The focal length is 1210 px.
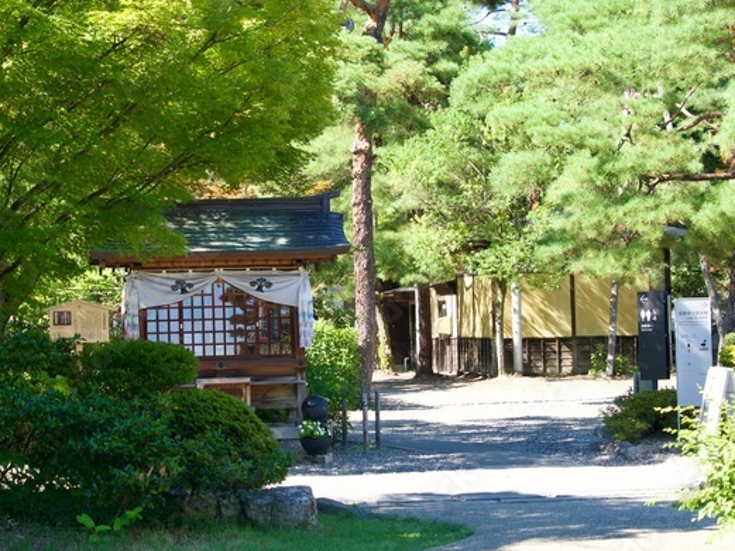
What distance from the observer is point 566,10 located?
81.8ft

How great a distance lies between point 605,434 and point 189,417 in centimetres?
991

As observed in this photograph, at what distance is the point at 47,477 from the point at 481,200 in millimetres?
25524

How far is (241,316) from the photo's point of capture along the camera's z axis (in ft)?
67.1

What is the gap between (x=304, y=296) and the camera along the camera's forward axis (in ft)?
63.3

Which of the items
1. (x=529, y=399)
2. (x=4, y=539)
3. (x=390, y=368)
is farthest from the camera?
(x=390, y=368)

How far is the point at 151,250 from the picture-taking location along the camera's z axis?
14139 mm

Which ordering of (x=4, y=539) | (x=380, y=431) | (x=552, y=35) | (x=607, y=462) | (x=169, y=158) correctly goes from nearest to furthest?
(x=4, y=539) < (x=169, y=158) < (x=607, y=462) < (x=380, y=431) < (x=552, y=35)

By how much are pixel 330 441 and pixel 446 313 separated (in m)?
24.1

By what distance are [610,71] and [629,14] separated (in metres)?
1.94

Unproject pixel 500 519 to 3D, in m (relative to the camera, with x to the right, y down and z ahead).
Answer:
(1.20, 2.22, 11.05)

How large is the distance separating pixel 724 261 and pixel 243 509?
17.4m

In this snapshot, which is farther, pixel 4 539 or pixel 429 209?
pixel 429 209

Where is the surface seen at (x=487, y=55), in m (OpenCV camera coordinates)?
(2.55, -4.71, 26.26)

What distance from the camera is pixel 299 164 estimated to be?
18296 millimetres

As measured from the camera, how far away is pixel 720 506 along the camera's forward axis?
7679 mm

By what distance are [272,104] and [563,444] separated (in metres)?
10.5

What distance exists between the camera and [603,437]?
19194 mm

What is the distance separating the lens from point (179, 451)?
9800 mm

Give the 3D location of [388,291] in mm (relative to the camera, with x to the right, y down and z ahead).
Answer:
(747, 566, 43911)

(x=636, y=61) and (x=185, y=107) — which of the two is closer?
(x=185, y=107)

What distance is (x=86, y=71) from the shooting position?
982 centimetres

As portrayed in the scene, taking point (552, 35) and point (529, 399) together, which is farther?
point (529, 399)
